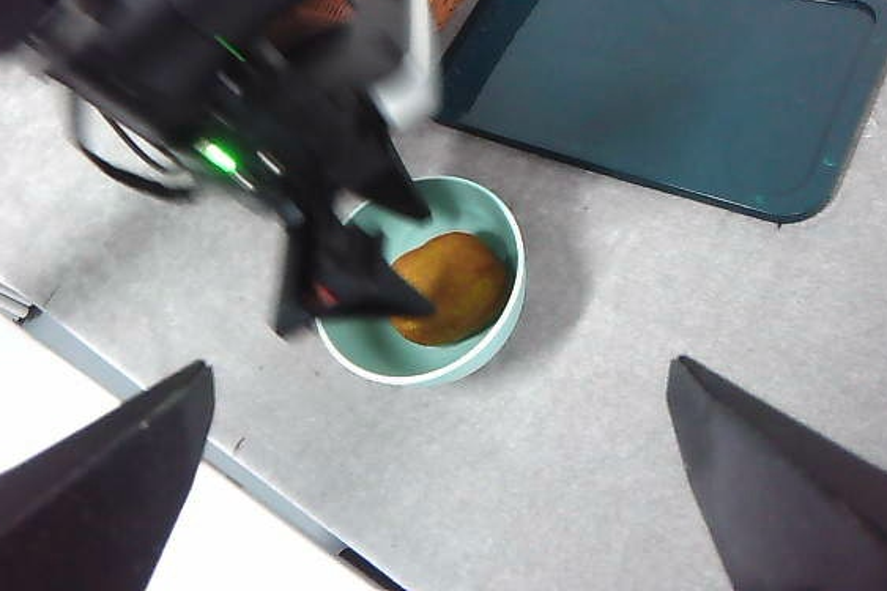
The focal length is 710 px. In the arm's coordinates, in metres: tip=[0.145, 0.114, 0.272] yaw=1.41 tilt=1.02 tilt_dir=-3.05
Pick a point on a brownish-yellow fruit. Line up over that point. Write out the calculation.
Brownish-yellow fruit: at (454, 268)
Spot straight below the gripper: (651, 579)
Error right in the picture ≈ -0.073 m
Error up in the picture ≈ 0.144 m
Picture right, in the arm's axes = (cos(yaw), sin(yaw)) = (cos(1.41), sin(1.41)) = (0.160, 0.987)
Picture up, in the arm's axes = (-sin(yaw), cos(yaw)) = (-0.987, 0.160)
Move = error right · picture right + error up · picture up = -0.073 · (0.160, 0.987) + 0.144 · (-0.987, 0.160) = (-0.154, -0.049) m
Target = tip + move = (0.145, 0.114) + (-0.154, -0.049) = (-0.009, 0.065) m
Length of the move = √((-0.154)² + (-0.049)²) = 0.162 m
Lined up before the move (within 0.02 m)? 0.162 ≥ 0.02, so no
